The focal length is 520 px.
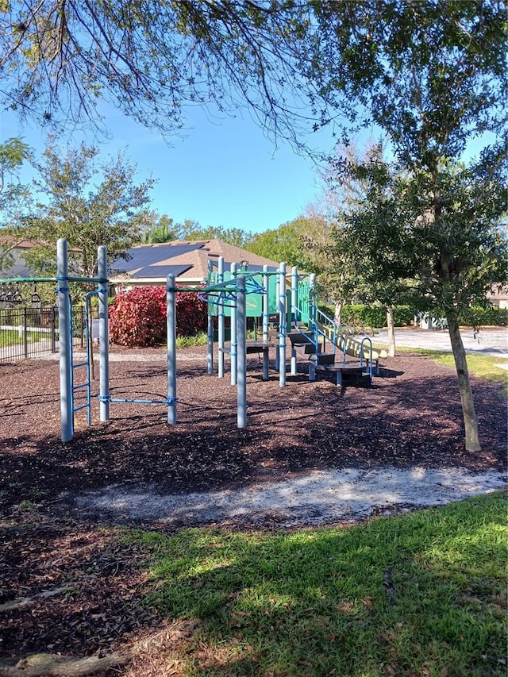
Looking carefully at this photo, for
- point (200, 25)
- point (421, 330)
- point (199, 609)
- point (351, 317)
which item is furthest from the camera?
point (421, 330)

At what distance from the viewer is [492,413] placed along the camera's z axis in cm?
831

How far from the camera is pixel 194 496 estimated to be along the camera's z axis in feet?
15.4

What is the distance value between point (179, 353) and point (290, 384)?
20.3 feet

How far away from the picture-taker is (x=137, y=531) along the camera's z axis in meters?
3.81

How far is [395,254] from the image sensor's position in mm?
5695

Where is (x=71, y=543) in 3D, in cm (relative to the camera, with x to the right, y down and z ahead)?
(-125, 141, 357)

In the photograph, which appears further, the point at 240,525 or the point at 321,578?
the point at 240,525

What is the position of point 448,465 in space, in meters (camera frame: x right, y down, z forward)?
(2.13, 1.39, 5.68)

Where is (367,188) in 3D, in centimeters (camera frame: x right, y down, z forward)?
(147, -195, 675)

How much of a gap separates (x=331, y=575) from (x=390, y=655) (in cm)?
72

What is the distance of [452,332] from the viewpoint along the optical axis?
19.7 ft

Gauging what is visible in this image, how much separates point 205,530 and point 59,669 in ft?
5.58

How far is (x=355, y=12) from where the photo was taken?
5.14 metres

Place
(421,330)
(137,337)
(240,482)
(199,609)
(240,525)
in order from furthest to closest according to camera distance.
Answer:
(421,330)
(137,337)
(240,482)
(240,525)
(199,609)

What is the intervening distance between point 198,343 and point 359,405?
423 inches

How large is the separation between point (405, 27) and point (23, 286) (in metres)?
8.98

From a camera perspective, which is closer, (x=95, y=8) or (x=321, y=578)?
(x=321, y=578)

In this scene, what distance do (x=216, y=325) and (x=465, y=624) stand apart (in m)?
20.3

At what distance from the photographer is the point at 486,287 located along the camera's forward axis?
5.65 m

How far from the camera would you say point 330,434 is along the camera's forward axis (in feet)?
22.5

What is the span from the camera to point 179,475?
522 cm
